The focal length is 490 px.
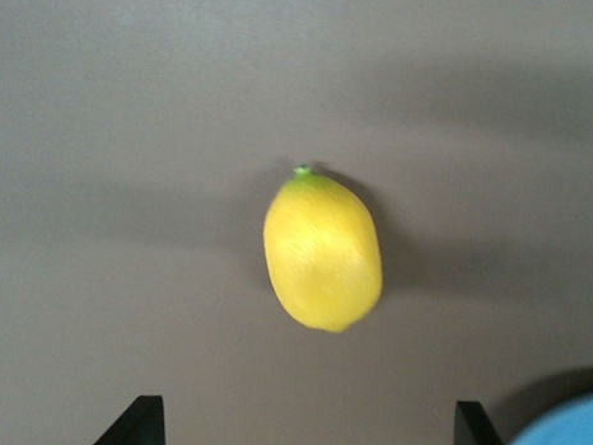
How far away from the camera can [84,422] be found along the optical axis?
0.386 meters

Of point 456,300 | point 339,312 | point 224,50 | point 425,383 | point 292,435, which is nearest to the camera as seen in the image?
point 339,312

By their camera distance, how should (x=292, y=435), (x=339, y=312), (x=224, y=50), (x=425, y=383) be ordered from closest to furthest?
1. (x=339, y=312)
2. (x=224, y=50)
3. (x=425, y=383)
4. (x=292, y=435)

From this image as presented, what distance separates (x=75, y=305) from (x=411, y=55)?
0.275m

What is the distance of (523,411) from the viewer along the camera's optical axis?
321mm

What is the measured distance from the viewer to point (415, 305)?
311 mm

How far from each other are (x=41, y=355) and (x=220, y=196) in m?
0.189

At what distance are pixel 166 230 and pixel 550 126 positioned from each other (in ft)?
0.783

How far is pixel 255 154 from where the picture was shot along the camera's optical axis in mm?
298

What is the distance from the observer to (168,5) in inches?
11.00

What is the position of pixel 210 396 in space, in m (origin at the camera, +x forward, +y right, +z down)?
(0.359, -0.062, 0.126)

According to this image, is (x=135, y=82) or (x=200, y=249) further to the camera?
(x=200, y=249)

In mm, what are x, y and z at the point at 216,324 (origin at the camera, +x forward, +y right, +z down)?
(339, -53, 70)

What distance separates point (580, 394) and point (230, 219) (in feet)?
0.852

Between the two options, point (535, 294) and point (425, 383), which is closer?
point (535, 294)

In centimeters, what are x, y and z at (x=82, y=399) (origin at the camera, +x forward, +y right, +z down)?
(37.9, -16.0, 13.3)

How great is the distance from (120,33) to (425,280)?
0.754ft

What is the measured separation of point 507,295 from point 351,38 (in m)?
0.180

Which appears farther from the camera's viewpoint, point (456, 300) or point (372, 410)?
point (372, 410)

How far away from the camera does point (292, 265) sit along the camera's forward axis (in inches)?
10.04

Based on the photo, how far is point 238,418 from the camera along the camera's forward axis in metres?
0.362

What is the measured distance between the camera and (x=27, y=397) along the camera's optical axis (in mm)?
386

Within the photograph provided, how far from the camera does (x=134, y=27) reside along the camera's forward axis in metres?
0.286
